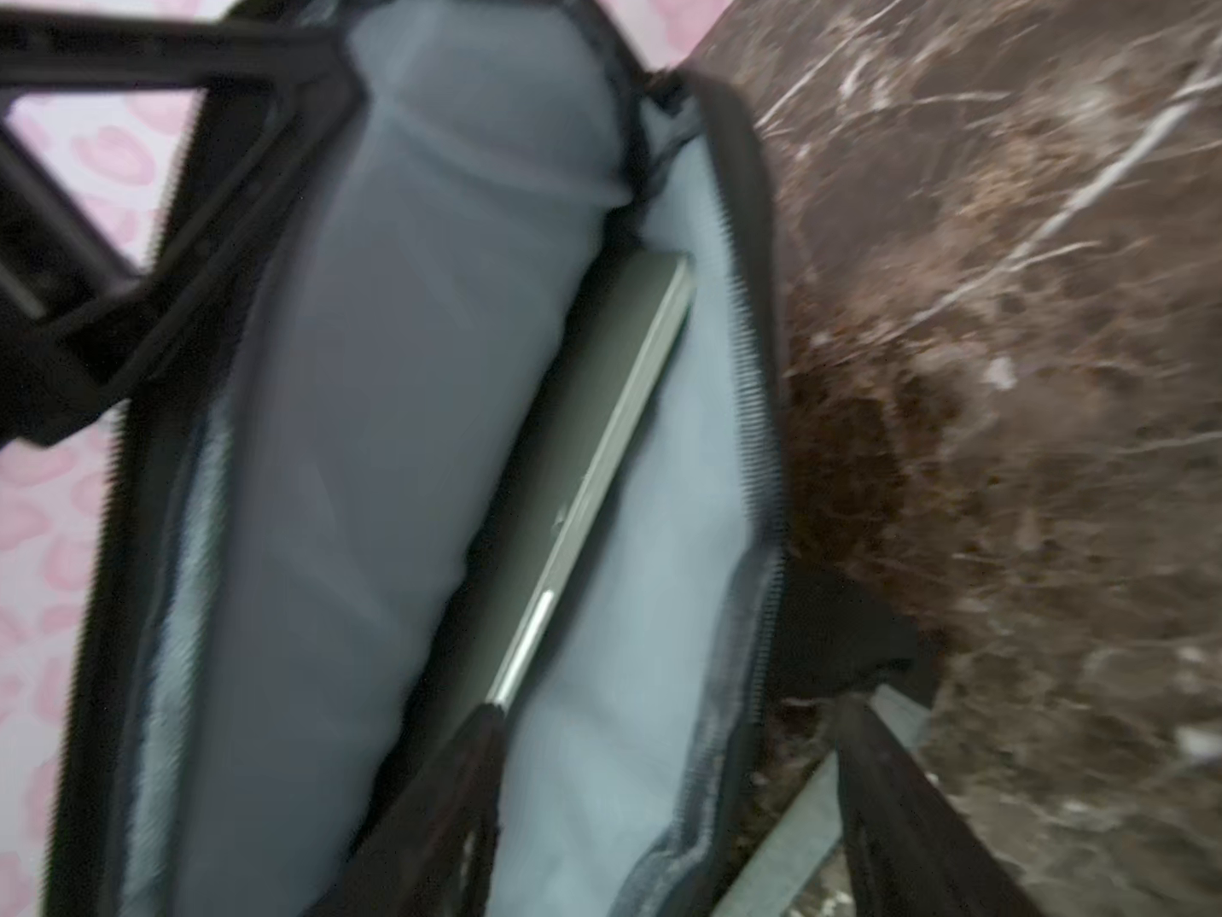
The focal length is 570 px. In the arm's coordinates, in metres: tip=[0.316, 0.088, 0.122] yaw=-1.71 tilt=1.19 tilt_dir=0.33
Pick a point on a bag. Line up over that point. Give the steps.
Bag: pixel (441, 136)
Where the gripper would land: (977, 744)
Error right in the picture ≈ -0.022 m
Error up in the picture ≈ 0.115 m
Picture right, in the arm's axes = (cos(yaw), sin(yaw)) = (cos(-1.71), sin(-1.71)) = (-0.139, -0.990)
Picture up, in the arm's axes = (-sin(yaw), cos(yaw)) = (0.990, -0.139)
Move = error right × picture right + error up × picture up = -0.022 × (-0.139, -0.990) + 0.115 × (0.990, -0.139) = (0.117, 0.006) m
Goal = tip + move = (0.316, 0.088) + (0.117, 0.006) = (0.433, 0.094) m
Distance to move = √(0.117² + 0.006²) = 0.117 m
Lined up to begin with (within 0.02 m)? 0.117 ≥ 0.02, so no
